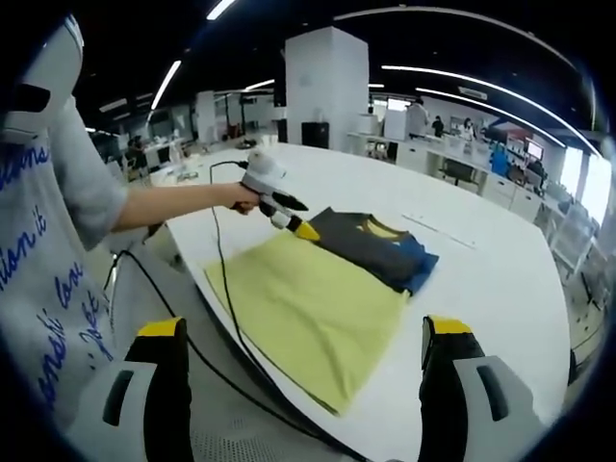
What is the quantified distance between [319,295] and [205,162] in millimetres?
1356

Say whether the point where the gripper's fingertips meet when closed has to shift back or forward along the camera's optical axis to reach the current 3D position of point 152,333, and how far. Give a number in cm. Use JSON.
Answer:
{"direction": "back", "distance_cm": 5.6}

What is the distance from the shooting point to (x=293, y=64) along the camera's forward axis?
2.54 meters

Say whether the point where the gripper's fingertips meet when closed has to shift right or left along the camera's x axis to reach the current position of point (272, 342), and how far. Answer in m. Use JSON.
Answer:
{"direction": "left", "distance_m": 0.059}

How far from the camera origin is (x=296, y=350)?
259 millimetres

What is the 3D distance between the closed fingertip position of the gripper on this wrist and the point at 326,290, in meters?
0.24

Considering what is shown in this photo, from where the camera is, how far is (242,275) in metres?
0.39

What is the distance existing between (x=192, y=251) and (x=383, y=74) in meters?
7.08

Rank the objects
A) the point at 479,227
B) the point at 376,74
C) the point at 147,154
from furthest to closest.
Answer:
1. the point at 376,74
2. the point at 147,154
3. the point at 479,227

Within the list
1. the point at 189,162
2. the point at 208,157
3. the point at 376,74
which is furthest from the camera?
the point at 376,74

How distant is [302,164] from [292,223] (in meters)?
0.80

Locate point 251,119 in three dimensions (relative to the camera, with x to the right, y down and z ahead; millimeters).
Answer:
(-1576, -3342, 5312)

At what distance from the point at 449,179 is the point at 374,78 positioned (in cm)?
431.6

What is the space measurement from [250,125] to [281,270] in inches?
242.34

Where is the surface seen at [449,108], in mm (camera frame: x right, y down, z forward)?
(4433, -3775, 4193)

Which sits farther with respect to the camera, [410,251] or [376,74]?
[376,74]

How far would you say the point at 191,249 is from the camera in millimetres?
464

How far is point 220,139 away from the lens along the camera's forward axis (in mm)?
5413

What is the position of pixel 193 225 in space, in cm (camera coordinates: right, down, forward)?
(-33.9, -1.7, 56.3)

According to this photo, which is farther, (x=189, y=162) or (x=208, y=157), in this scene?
(x=208, y=157)

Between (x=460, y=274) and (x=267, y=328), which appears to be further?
(x=460, y=274)

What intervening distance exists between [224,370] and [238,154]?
1463mm

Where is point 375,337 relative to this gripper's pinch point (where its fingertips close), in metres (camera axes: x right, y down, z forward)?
(0.097, 0.105, 0.138)

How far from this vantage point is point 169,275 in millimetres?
407

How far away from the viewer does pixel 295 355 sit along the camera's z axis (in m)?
0.25

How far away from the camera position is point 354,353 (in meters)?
0.25

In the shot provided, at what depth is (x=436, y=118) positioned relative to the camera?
4681 mm
